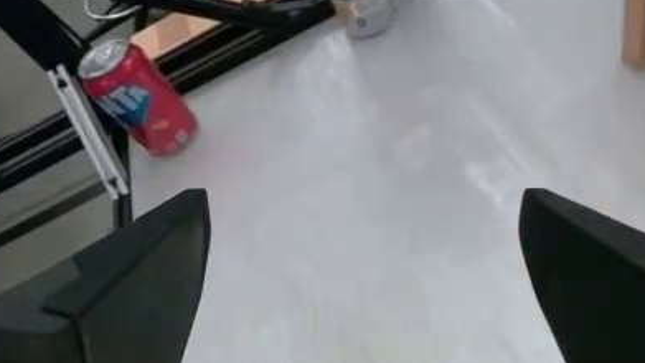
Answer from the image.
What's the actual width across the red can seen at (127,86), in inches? Approximately 2.3 in.
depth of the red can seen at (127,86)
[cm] Maybe 50.5 cm.
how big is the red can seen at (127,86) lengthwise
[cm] Somewhere around 13.0 cm.
